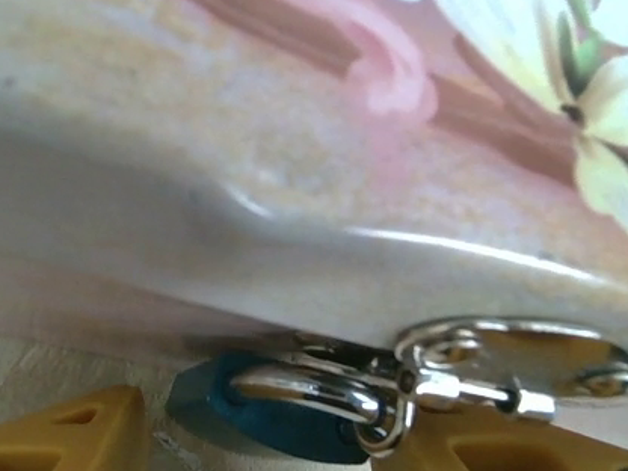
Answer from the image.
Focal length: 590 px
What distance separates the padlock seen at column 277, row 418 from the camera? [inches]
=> 3.3
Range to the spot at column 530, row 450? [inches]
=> 3.0
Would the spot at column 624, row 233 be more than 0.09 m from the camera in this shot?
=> No
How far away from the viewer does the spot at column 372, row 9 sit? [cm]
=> 4.9
